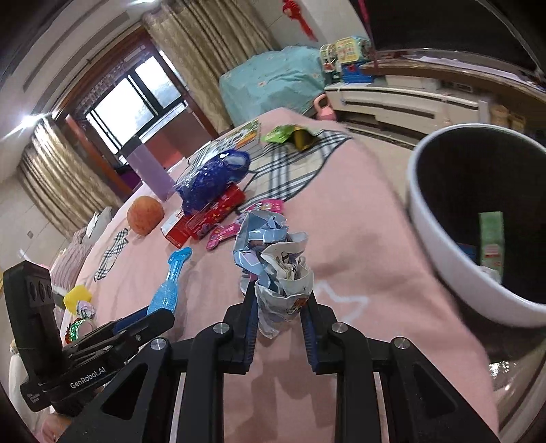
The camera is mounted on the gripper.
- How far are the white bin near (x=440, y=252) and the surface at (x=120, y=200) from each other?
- approx. 281.5cm
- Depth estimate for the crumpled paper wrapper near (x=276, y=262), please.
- approx. 9.9cm
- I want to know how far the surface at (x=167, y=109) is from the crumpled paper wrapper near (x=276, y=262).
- approx. 405.9cm
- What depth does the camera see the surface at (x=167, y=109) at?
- approx. 287.8cm
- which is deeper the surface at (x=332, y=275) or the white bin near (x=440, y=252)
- the surface at (x=332, y=275)
